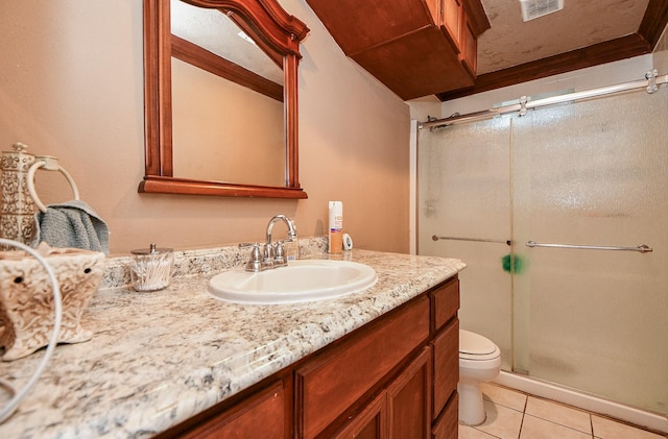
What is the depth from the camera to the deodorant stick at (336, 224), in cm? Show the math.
Opposite edges: (335, 201), (335, 254)
Actual span across the line of sight ≈ 23.4 cm
Span in the image = 254 - 201 = 53 px
Focal length ≈ 290 px
Distance from the camera = focal length · actual span / span in the image = 290 · 23.4 / 53 = 128.0 cm
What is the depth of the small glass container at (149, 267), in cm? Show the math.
Opposite edges: (152, 243), (152, 291)
Actual span across the line of sight ≈ 10.9 cm
Span in the image = 291 - 243 = 48 px
Distance from the camera = focal length · actual span / span in the image = 290 · 10.9 / 48 = 65.9 cm
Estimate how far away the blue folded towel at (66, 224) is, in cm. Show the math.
Opposite edges: (35, 221), (108, 229)
Actual span across the line of sight ≈ 13.8 cm
Span in the image = √((108 - 35)² + (229 - 221)²) = 73 px
Distance from the camera = focal length · actual span / span in the image = 290 · 13.8 / 73 = 54.8 cm
